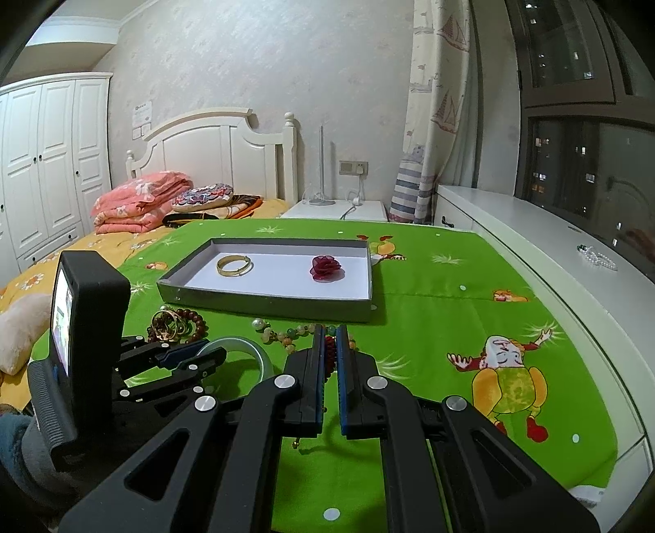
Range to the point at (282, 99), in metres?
Close to 1.302 metres.

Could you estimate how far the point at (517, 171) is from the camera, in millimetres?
Maybe 849 millimetres.

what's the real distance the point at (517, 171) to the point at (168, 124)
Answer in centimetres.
Straight line: 222.2 centimetres.

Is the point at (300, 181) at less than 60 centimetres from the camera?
no

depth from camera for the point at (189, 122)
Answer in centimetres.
136.8 centimetres or so.

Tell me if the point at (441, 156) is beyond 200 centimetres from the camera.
no

